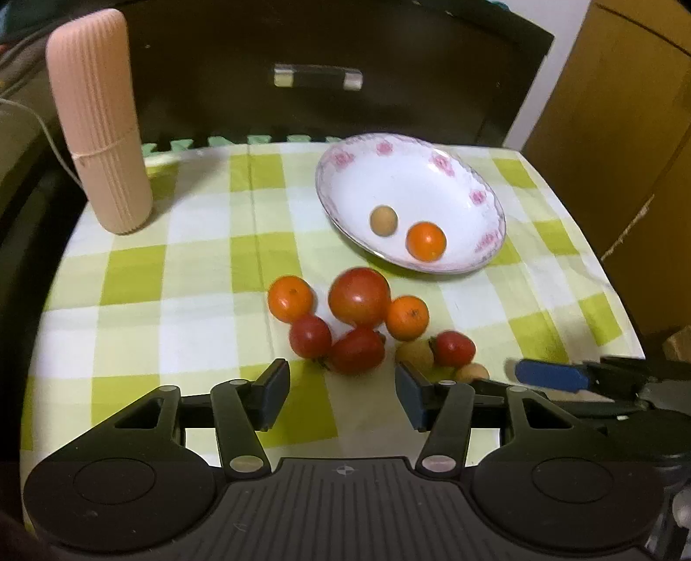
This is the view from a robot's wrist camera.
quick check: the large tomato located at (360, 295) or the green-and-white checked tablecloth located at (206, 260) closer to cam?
large tomato
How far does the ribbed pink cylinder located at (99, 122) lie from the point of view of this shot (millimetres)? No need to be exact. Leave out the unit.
150
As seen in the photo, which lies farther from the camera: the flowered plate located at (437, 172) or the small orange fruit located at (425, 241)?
flowered plate
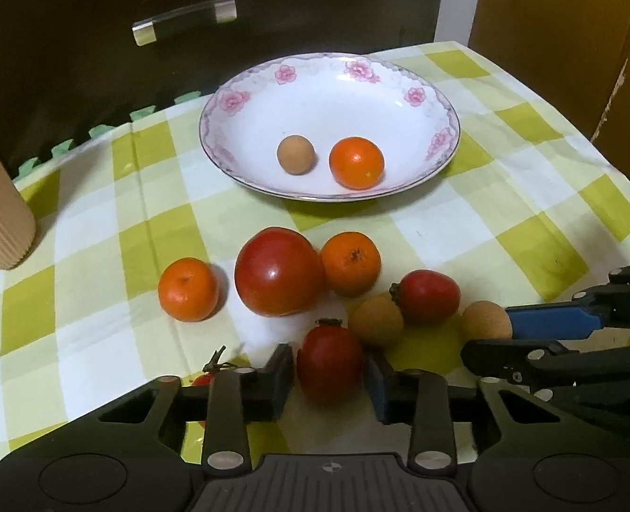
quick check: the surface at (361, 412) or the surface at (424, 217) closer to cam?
surface at (361, 412)
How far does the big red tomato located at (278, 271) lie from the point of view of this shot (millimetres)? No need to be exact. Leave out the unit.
157
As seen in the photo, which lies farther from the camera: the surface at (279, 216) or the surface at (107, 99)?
surface at (107, 99)
